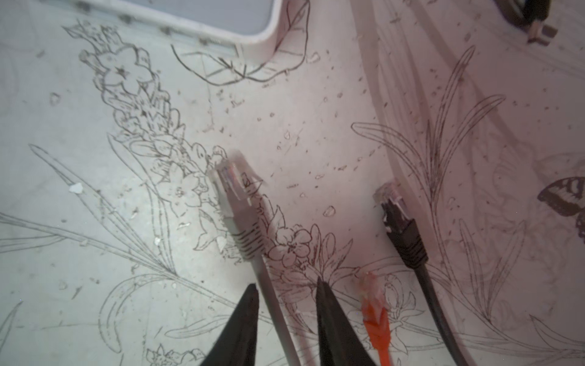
If a person carried the black plug at (398, 215) to the white switch at (189, 19), would they be moving it farther from the camera or closer to the camera?
Closer.
Name the horizontal side of the orange plug at (373, 304), as seen in the picture, where the gripper is.
Left.
Quick question: if the gripper goes left, does it move away from the white switch at (189, 19)? Return a boolean.
False
To line up with the black plug at (398, 215), does the gripper go right or left?
Right.
Which horizontal direction in the frame leads the grey plug at (237, 203) to the orange plug at (373, 304)?
Right.
Ignoring left and right, is the orange plug at (373, 304) up or down from the black plug at (398, 215) in the picture?
Down.
